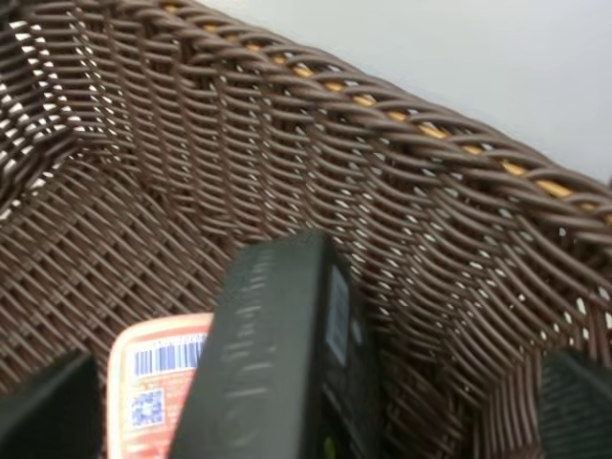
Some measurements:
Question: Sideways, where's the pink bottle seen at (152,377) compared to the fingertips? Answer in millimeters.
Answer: 53 mm to the left

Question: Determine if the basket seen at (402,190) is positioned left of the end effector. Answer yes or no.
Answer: no

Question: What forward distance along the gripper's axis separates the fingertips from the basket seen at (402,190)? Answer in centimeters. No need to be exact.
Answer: 7 cm

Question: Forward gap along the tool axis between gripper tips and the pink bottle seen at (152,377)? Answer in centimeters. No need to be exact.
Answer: 6 cm

